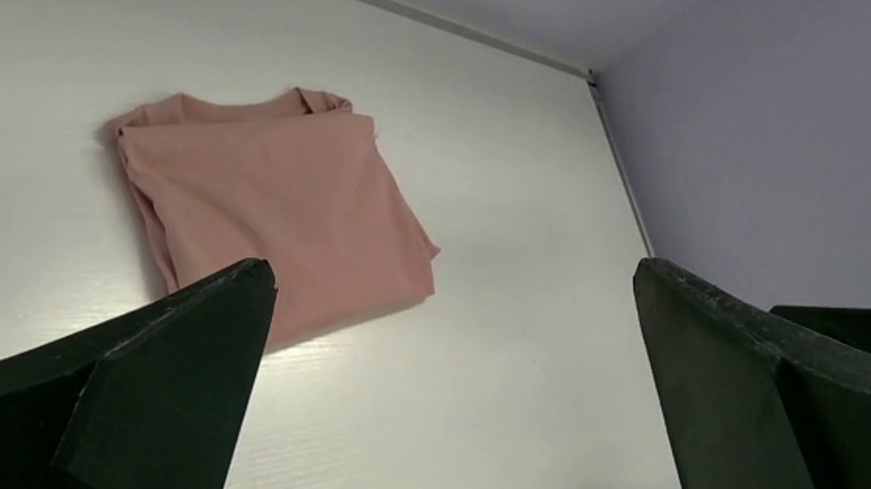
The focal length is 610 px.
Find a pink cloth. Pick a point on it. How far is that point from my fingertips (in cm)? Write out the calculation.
Where the fingertips would meet: at (452, 269), depth ~ 14.9 cm
Pink cloth: at (282, 182), depth ~ 54.7 cm
Ahead = object depth - fingertip depth = 54.7 - 14.9 = 39.8 cm
Right of the fingertips ~ -16.8 cm
Down from the fingertips ~ -3.5 cm
Distance = sqrt(ahead**2 + right**2 + down**2) = sqrt(39.8**2 + (-16.8)**2 + (-3.5)**2) = 43.3 cm
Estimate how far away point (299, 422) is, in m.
0.47
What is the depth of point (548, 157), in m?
0.85
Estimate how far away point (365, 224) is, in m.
0.59
